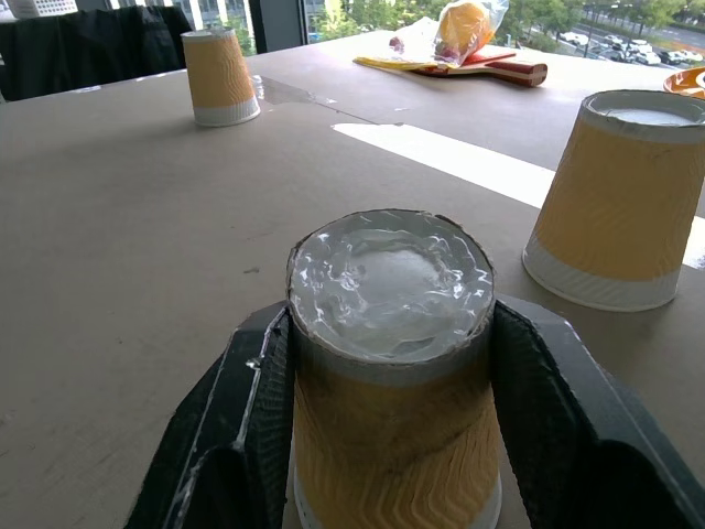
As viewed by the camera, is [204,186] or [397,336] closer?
[397,336]

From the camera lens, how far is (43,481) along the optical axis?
15.0 cm

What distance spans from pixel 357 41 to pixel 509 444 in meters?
0.871

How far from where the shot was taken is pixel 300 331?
89mm

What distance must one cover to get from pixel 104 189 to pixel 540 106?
43.6cm

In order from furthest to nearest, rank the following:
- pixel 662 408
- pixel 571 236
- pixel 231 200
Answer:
pixel 231 200
pixel 571 236
pixel 662 408

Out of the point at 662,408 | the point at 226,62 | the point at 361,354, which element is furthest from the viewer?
the point at 226,62

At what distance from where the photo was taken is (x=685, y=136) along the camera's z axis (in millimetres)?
178

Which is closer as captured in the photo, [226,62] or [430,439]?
[430,439]

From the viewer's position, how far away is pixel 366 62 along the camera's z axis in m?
0.675

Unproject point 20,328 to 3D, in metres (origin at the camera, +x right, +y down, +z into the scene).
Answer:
(-0.167, 0.033, 0.221)

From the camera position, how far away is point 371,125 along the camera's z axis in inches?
17.43

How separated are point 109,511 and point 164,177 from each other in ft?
0.950

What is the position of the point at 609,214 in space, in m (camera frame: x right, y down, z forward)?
(0.120, -0.023, 0.198)

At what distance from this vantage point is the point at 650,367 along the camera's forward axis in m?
0.180

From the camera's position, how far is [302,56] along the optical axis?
75.3 centimetres

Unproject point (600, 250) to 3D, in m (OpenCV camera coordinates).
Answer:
(0.120, -0.007, 0.205)

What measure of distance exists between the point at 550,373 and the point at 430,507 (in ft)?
0.162

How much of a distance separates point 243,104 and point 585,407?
467mm

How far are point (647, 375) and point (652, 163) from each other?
0.290 ft

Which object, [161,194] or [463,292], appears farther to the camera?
[161,194]

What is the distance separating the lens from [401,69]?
630 millimetres

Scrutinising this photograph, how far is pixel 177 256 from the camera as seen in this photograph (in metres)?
0.267
